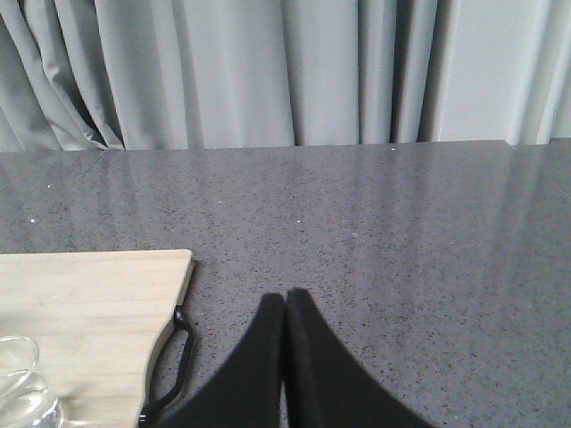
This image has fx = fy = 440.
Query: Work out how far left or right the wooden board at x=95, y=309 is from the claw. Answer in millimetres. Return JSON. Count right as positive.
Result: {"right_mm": -167}
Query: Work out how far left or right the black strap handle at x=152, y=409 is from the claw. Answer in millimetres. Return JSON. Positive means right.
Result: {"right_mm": -93}
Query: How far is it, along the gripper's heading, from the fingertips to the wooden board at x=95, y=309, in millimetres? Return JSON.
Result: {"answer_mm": 234}
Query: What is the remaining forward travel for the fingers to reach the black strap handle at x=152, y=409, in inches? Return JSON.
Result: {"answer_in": 5.4}
